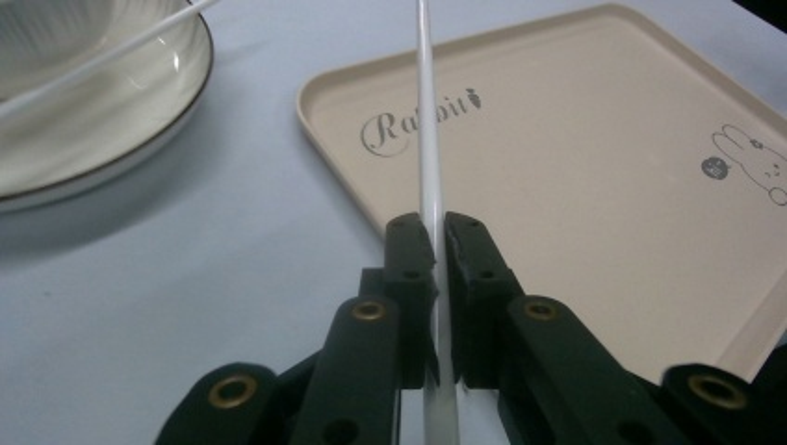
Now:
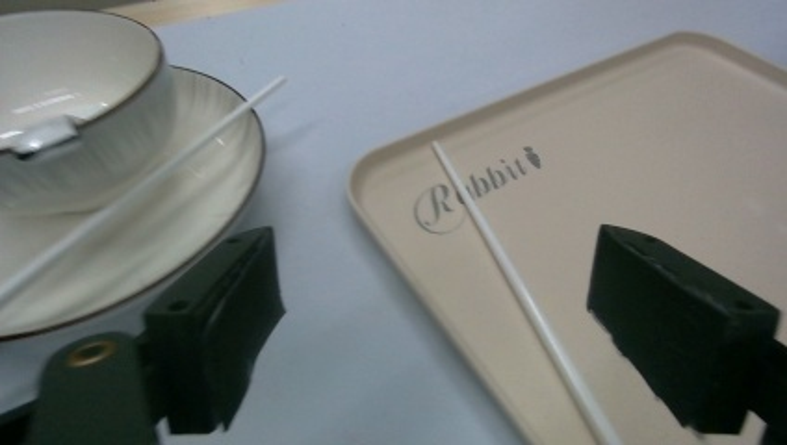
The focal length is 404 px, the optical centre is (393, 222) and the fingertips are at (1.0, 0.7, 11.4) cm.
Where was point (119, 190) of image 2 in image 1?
[51, 73]
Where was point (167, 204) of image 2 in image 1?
[102, 103]
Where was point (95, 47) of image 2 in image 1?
out of view
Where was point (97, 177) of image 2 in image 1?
[25, 54]
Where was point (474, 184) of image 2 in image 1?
[418, 116]
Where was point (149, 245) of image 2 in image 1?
[82, 140]
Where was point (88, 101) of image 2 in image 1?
out of view
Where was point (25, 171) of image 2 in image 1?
out of view
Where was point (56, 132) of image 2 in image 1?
out of view
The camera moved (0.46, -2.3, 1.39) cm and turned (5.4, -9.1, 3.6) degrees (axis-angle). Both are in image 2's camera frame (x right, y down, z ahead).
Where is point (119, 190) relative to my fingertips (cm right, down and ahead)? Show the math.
Same point in image 1: (51, 73)
Lens distortion: small
Without the rotation = (51, 73) rotated by (-5.4, 9.1, -3.6) degrees = (149, 145)
Shift in y = 145 - 190 = -45 px
Pixels from centre = 145 - 222 = -77 px
Depth = (focal length × move down - pixels from centre × move ahead) / shift = (404 × (-2.3) - (-77) × 1.39) / (-45) = (-929.2 - (-107.03)) / (-45) = -822.17 / (-45) = 18.3 cm
Right of the camera = (x - centre x) × depth / focal length = (119 - 393) × 18.3 / 404 = -12.4 cm
Down from the camera = (y - centre y) × depth / focal length = (190 - 222) × 18.3 / 404 = -1.4 cm
Offset = (right, down, depth) - fingertips = (-12.4, -1.4, 18.3) - (1.0, 0.7, 11.4) = (-13.4, -2.1, 6.9) cm
Would the fingertips close on that exact spot? no
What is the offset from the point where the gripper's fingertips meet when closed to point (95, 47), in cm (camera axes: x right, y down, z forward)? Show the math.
Same point in image 1: out of view, so can't triangulate
Depth by eye ≈ 20.8 cm
Right of the camera ≈ -15.5 cm
Down from the camera ≈ -9.2 cm
Offset = (right, down, depth) - fingertips = (-15.5, -9.2, 20.8) - (1.0, 0.7, 11.4) = (-16.5, -9.9, 9.4) cm
Would the fingertips close on that exact spot? no
